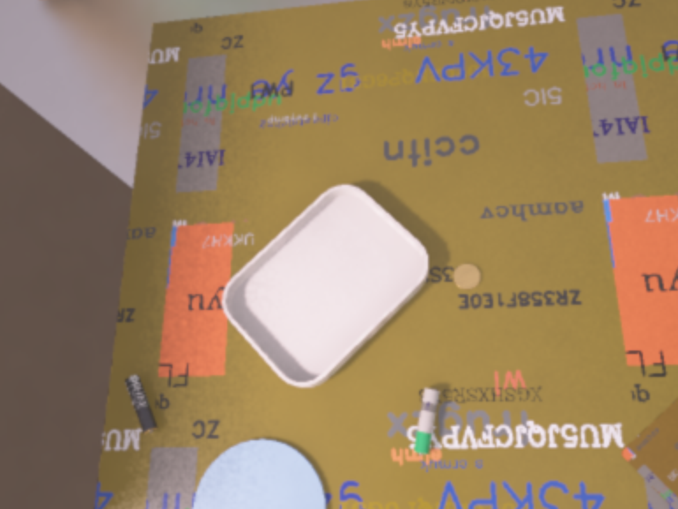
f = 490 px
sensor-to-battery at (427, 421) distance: 32.3 cm.
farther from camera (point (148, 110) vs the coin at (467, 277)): Point (148, 110).
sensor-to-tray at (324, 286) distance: 37.7 cm.
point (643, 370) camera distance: 31.9 cm.
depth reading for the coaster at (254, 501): 33.1 cm.
